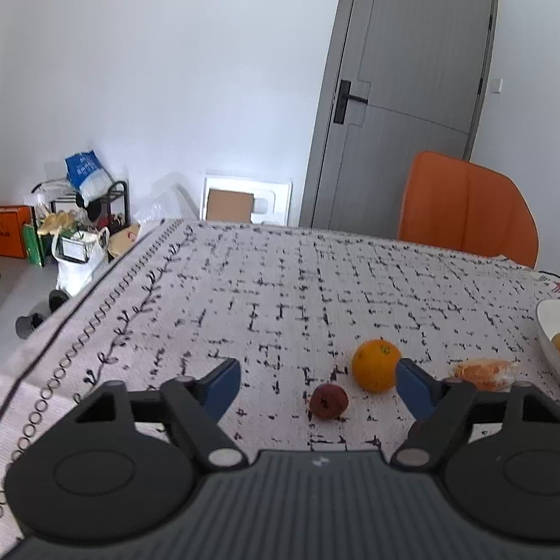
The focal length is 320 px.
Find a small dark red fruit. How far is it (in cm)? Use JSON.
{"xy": [328, 401], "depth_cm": 19.2}
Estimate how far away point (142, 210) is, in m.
1.345
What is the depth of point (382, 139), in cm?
149.2
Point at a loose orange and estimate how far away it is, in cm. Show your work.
Pixel: (376, 365)
Edge pixels: (368, 392), (380, 338)
Apparent span = sqrt((380 - 368)^2 + (392 - 338)^2) = 55 px
Real span: about 3.9 cm
Distance = focal length * real span / apparent span = 320 * 3.9 / 55 = 22.7 cm
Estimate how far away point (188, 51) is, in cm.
116.6
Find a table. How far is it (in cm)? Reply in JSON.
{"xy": [306, 276], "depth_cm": 35.2}
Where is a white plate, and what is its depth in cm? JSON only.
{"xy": [556, 319], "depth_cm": 32.5}
